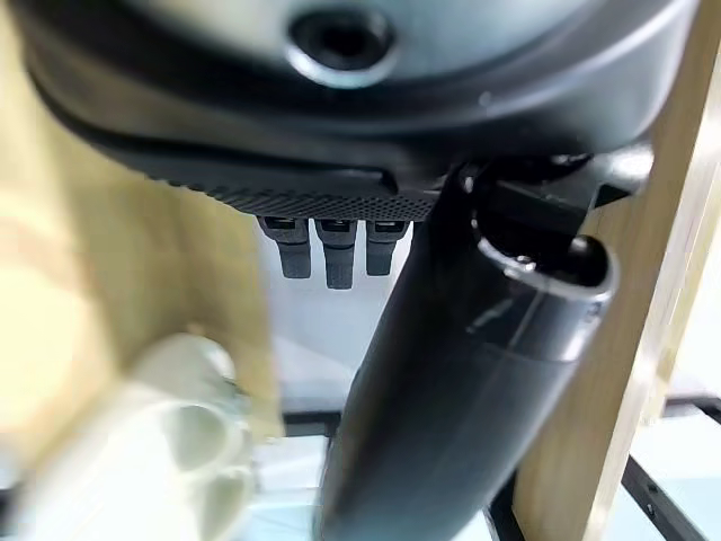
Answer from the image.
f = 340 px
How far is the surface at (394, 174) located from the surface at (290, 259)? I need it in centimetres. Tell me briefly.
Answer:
Taking depth into account, the surface at (394, 174) and the surface at (290, 259) are 10.8 cm apart.
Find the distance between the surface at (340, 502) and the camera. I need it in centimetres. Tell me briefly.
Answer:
The surface at (340, 502) has a depth from the camera of 7.2 cm.
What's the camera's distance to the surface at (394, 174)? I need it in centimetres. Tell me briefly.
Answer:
The surface at (394, 174) lies at roughly 6.2 cm from the camera.
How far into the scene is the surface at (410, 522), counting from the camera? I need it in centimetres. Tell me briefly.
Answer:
The camera is separated from the surface at (410, 522) by 6.6 cm.
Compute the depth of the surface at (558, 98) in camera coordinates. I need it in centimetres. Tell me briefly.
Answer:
The surface at (558, 98) has a depth from the camera of 4.8 cm.
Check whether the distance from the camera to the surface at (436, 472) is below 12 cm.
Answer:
Yes.
